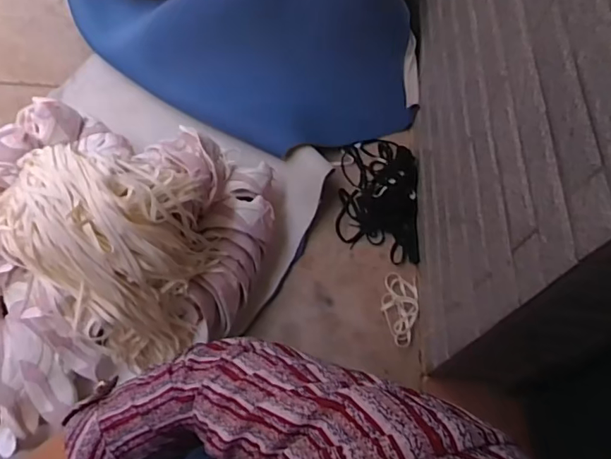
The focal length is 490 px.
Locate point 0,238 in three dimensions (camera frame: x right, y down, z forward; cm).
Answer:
(-45.8, 1.3, 73.6)

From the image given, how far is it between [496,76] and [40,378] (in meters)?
0.893

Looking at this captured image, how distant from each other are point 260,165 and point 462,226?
45.5cm

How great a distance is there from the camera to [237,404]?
1.095 ft

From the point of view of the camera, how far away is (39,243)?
2.274 feet

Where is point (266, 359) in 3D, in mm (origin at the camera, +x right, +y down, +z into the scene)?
(-28, 94, 356)

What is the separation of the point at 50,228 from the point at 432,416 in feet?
2.046

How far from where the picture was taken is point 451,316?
33.19 inches

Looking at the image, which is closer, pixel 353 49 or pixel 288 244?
pixel 288 244

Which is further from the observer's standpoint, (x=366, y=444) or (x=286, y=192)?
(x=286, y=192)

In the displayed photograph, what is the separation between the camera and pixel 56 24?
4.623 feet

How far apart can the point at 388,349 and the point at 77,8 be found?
1253mm

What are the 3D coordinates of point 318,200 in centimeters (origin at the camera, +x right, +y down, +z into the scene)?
(2.9, -6.6, 109.8)

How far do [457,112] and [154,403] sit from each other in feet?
2.466

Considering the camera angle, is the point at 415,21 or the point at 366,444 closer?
the point at 366,444

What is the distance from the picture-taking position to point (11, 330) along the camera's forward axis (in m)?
0.856

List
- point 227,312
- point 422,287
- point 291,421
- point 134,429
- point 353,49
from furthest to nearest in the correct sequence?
point 353,49 > point 422,287 > point 227,312 > point 134,429 > point 291,421

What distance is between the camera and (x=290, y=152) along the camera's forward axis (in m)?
1.170

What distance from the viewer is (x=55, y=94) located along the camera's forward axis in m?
1.298

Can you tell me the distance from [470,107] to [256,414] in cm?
70.6

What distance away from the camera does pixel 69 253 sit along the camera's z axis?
0.696 meters

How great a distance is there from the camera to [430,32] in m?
1.197

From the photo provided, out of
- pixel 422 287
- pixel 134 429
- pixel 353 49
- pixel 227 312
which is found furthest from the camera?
pixel 353 49
